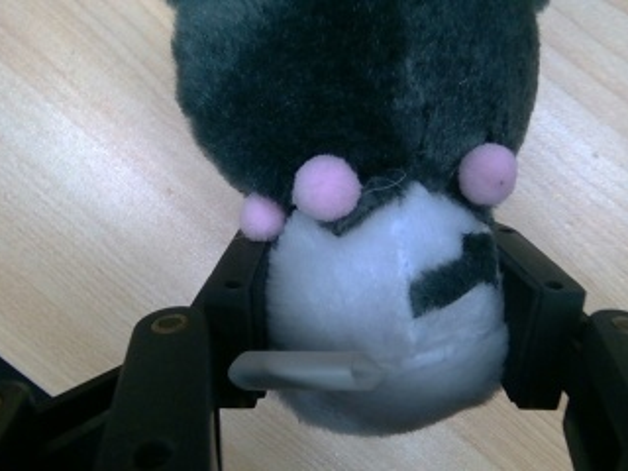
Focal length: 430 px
Of the two, the surface at x=505, y=336 and the surface at x=61, y=28, the one nearest the camera is the surface at x=505, y=336.
Of the surface at x=244, y=377 and the surface at x=179, y=210, nearest the camera position is the surface at x=244, y=377.
Measured from the camera, the farther of the surface at x=112, y=46 and the surface at x=346, y=183 is the surface at x=112, y=46.
The surface at x=405, y=181 has a depth from the camera of 2.9 inches.
